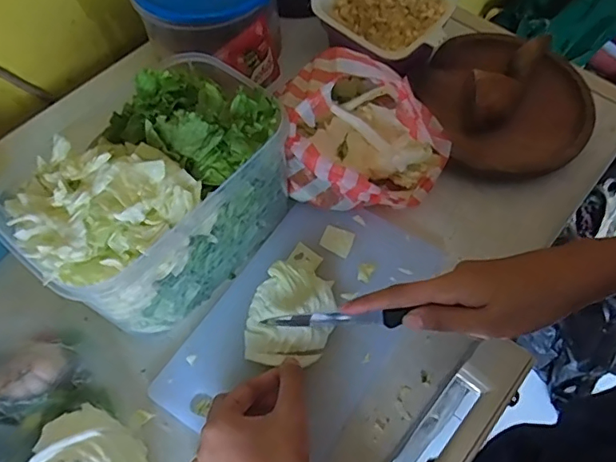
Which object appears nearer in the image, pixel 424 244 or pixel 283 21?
pixel 424 244

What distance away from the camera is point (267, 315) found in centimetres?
41.4

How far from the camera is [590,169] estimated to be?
51.5 centimetres

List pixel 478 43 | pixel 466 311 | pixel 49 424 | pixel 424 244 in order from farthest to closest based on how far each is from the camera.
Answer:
pixel 478 43
pixel 424 244
pixel 49 424
pixel 466 311

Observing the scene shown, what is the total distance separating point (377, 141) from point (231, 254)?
16.9cm

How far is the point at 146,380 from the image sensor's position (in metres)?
0.439

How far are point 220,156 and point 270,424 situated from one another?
0.191m

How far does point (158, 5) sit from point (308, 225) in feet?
0.849

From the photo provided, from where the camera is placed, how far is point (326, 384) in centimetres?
41.8

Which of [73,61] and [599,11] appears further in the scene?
[599,11]

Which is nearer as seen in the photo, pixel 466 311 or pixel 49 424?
pixel 466 311

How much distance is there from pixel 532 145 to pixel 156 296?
38.0 centimetres

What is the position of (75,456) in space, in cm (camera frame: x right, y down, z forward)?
(-15.4, 15.0, 35.5)

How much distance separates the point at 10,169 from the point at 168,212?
29.8 centimetres

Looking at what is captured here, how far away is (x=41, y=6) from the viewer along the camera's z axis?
0.608 m

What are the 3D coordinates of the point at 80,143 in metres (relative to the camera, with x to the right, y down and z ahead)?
(-0.248, -0.096, 0.584)

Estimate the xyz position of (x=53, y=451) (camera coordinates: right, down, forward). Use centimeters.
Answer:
(-16.9, 14.7, 35.9)

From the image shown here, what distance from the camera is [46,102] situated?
2.120 feet

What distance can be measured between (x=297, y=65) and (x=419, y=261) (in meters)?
0.278

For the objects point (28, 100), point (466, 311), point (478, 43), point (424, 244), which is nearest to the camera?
point (466, 311)

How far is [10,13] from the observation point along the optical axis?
602 millimetres

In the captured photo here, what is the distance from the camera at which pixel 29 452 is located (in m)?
0.382

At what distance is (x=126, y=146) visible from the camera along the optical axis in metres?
0.403
